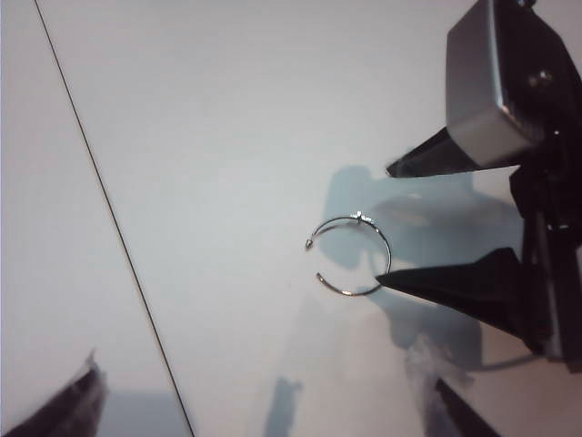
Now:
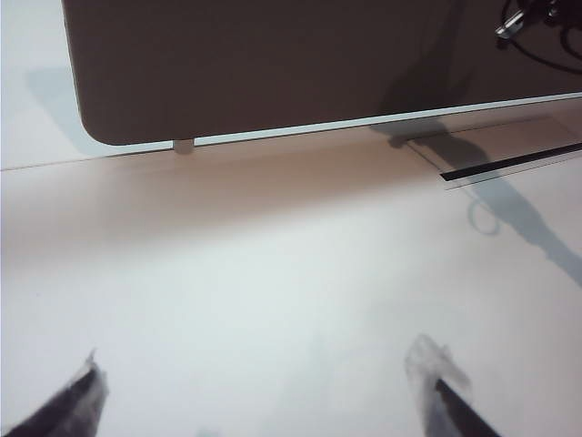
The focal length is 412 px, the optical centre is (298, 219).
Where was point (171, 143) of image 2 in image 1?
out of view
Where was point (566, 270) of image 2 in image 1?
out of view
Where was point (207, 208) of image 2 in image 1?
out of view
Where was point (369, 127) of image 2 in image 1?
out of view
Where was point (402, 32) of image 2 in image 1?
out of view
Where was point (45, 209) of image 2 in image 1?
out of view
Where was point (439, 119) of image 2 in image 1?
out of view
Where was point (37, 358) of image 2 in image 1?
[85, 30]
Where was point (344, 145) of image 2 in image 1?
out of view
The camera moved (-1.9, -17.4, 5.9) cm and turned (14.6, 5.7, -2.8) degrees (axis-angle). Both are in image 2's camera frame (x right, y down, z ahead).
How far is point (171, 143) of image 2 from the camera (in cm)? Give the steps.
In image 1: out of view, so can't triangulate
Estimated depth ~ 47.9 cm
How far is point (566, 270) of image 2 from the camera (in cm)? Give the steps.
In image 1: out of view, so can't triangulate
Estimated depth ~ 49.4 cm
